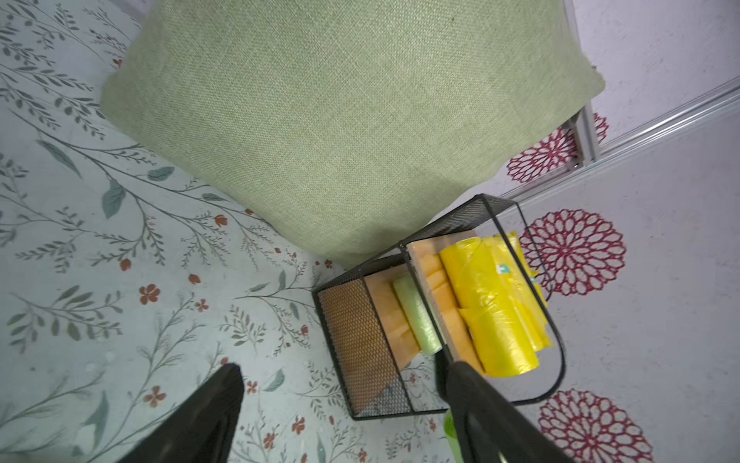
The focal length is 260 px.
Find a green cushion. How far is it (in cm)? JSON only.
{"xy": [343, 110], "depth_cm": 21.1}
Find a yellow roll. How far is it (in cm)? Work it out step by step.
Location: (502, 343)
Opposite edges: (463, 318), (510, 299)
Size in the image = √((510 − 463)² + (318 − 299)²) = 51 px
Physical size ≈ 5.0 cm
Distance from the camera = focal length × physical size ÷ size in the image = 260 × 5.0 ÷ 51 = 25.5 cm
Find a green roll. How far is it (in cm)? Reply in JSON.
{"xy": [409, 298], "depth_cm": 46.2}
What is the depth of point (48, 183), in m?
0.210
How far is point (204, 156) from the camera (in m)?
0.246
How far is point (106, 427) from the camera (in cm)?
18.1
